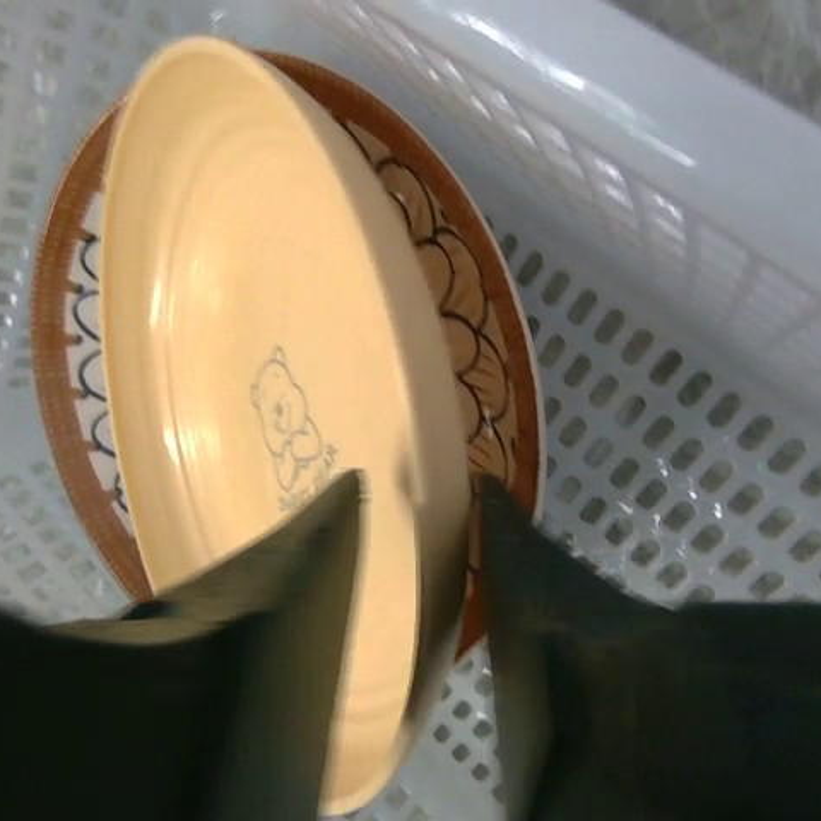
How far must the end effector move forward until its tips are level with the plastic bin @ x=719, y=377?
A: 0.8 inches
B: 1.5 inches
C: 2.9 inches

B

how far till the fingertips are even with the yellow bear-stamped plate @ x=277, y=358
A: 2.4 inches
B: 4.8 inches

A

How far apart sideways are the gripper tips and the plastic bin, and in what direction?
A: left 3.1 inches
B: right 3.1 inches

B

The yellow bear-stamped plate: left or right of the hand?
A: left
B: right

A

